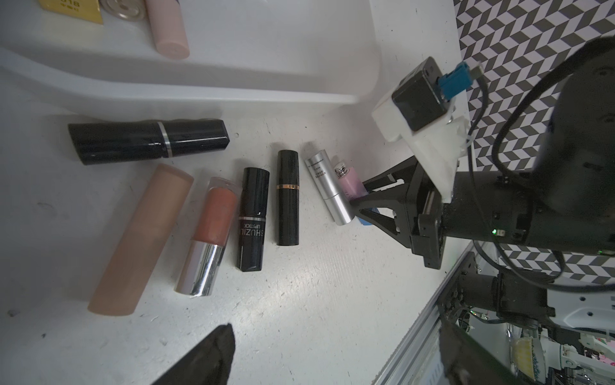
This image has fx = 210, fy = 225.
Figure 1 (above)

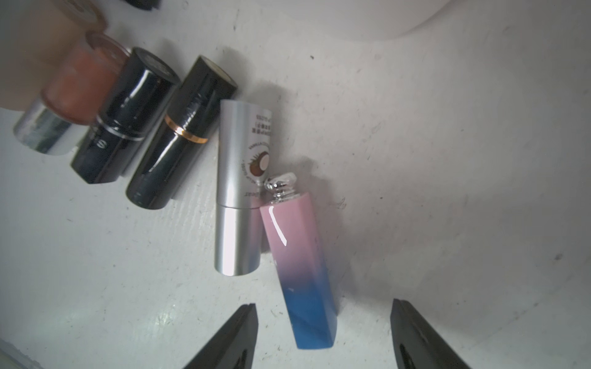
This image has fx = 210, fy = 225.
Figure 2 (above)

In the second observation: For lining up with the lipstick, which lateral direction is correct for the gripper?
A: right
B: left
B

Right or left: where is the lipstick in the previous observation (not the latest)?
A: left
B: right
A

